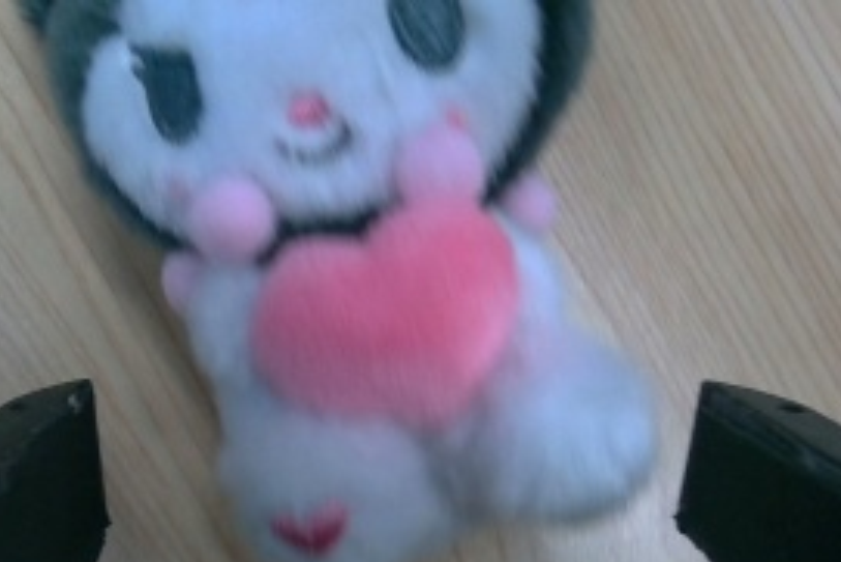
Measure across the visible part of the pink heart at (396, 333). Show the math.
Physical span: about 2.3 cm
Edge pixels: (359, 240), (432, 422)
Span in the image = sqrt((432 - 359)^2 + (422 - 240)^2) = 196 px
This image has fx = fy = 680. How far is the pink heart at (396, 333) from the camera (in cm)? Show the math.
Distance from the camera = focal length * physical span / span in the image = 680 * 2.3 / 196 = 8.0 cm
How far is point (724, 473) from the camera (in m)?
0.080
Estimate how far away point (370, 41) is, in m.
0.078
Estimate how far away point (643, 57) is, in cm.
12.7
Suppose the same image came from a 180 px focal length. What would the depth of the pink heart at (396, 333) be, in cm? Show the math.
Distance from the camera = focal length * physical span / span in the image = 180 * 2.3 / 196 = 2.1 cm
